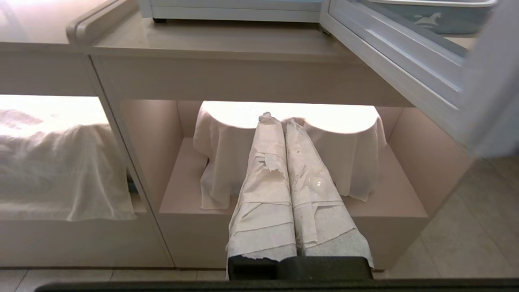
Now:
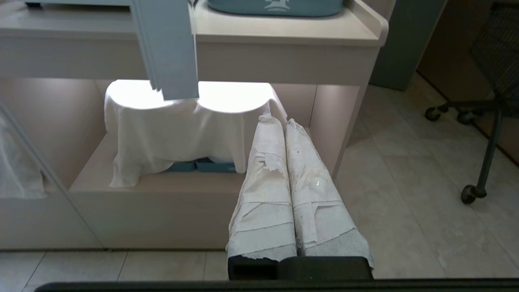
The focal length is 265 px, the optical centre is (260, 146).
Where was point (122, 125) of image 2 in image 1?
[222, 144]
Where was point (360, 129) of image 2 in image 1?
hidden
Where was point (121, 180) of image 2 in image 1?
[211, 201]
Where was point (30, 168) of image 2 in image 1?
[120, 188]
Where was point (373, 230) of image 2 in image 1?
[447, 249]
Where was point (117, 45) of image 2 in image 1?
[271, 66]
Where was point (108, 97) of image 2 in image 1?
[203, 116]
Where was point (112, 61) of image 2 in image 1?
[258, 83]
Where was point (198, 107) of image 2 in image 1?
[306, 126]
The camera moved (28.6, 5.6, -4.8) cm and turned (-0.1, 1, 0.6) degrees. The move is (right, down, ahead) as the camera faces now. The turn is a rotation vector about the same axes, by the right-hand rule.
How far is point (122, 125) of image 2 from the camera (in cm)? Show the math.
Match in image 1: (222, 144)
Lens distortion: small
Corrected for the turn = (222, 144) rotated by (0.1, -1, -0.6) degrees = (217, 144)
Disparity in x = 217 − 122 = 95 px
Pixels from centre = 217 − 260 = -43 px
Depth = (focal length × move right − pixels from centre × move ahead) / disparity = (265 × 28.6 − (-43) × (-4.8)) / 95 = (7579 − 206.4) / 95 = 7372.6 / 95 = 77.6 cm
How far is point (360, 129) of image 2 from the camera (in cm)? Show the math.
Match in image 1: hidden, so can't triangulate
Estimated depth ≈ 170.9 cm
